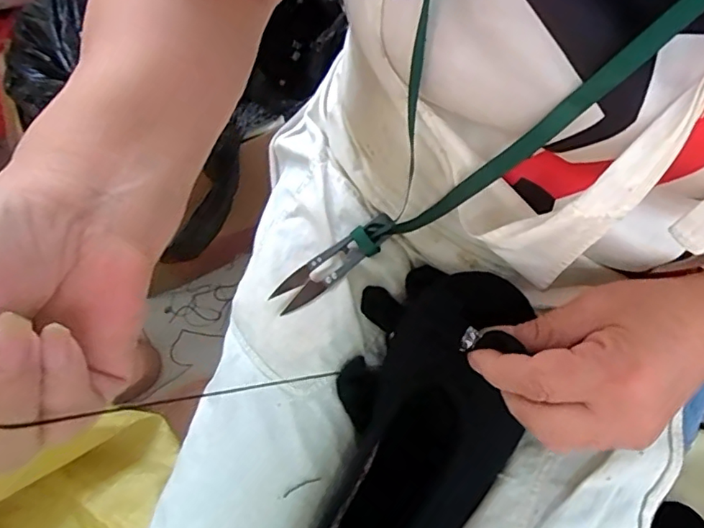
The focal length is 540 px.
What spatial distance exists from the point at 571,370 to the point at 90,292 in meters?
0.207

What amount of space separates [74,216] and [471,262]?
24.7cm

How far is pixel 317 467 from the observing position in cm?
33.2

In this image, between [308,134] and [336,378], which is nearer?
[336,378]

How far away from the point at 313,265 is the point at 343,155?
0.298ft

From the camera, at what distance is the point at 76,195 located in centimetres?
19.7

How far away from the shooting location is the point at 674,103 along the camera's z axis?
19.0cm

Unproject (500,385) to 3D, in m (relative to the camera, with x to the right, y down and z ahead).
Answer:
(0.077, 0.063, 0.279)

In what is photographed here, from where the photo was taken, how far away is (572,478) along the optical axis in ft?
1.048

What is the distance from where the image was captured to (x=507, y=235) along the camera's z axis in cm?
25.9

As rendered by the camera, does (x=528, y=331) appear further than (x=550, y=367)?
Yes

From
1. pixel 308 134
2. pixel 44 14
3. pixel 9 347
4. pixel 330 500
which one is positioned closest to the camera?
pixel 9 347

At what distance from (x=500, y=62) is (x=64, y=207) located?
170mm

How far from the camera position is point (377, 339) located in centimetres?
37.9

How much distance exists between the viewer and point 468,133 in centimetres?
28.3

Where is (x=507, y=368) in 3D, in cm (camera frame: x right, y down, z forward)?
(7.9, 5.3, 27.3)

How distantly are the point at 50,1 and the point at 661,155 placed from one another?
0.769m

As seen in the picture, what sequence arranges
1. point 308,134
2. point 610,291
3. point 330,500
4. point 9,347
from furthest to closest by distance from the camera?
point 308,134 > point 330,500 > point 610,291 > point 9,347

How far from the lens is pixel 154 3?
26.4 cm

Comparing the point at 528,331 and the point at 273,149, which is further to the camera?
the point at 273,149

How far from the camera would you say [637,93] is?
0.638 feet

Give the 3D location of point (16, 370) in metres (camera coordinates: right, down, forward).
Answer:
(-0.103, 0.033, 0.169)

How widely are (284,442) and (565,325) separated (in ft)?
0.584
